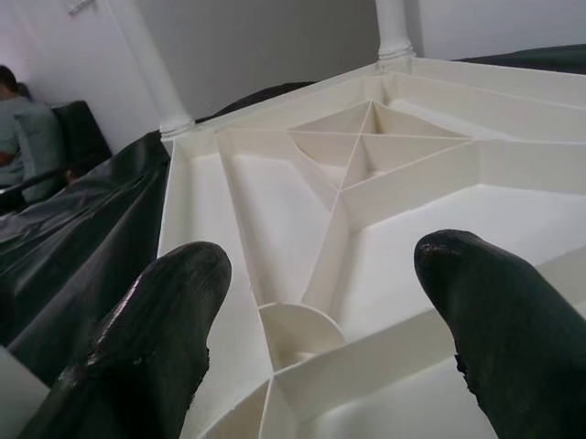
The picture puts the spot at pixel (x=335, y=412) at a depth of 0.139 meters.
The spot at pixel (x=477, y=269) sits 0.077 meters from the camera.
Seen from the camera, the spot at pixel (x=160, y=312) lies at a depth of 0.066 meters.
Of the spot at pixel (x=434, y=270) and the spot at pixel (x=374, y=84), the one in front from the camera's view is the spot at pixel (x=434, y=270).
